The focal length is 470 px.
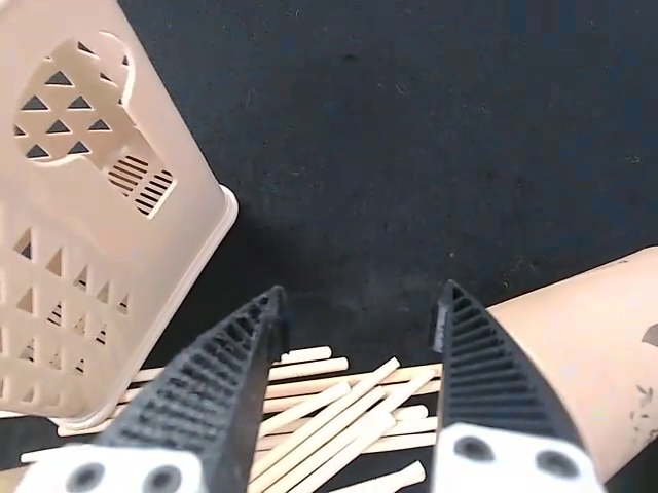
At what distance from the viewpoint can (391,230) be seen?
250mm

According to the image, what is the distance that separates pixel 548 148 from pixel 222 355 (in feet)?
0.730

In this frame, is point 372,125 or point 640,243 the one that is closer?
point 640,243

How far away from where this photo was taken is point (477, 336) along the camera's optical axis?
0.110 metres

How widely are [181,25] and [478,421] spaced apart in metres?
0.349

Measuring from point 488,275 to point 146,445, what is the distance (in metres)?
0.190

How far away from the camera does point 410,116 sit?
27.7cm

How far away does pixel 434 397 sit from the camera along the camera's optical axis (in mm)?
211

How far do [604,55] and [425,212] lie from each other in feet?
0.473

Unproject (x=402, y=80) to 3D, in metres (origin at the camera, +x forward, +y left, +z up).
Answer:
(0.289, -0.049, 0.099)

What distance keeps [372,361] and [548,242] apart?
10.6 cm

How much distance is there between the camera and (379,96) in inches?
11.30

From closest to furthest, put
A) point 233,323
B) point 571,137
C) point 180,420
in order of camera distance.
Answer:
point 180,420 < point 233,323 < point 571,137

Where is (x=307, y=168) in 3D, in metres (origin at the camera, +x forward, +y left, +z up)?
(0.275, 0.009, 0.042)

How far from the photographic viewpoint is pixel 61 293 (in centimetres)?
16.2

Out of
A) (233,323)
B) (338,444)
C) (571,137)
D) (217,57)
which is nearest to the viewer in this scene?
(233,323)

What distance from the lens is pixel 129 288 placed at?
0.645 ft

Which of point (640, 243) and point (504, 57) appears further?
point (504, 57)

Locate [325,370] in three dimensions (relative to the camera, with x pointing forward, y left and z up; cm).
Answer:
(22.0, -0.1, -6.2)

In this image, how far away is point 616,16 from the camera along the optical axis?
282 mm

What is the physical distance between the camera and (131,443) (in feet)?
0.268

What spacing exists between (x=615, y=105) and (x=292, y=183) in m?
0.184
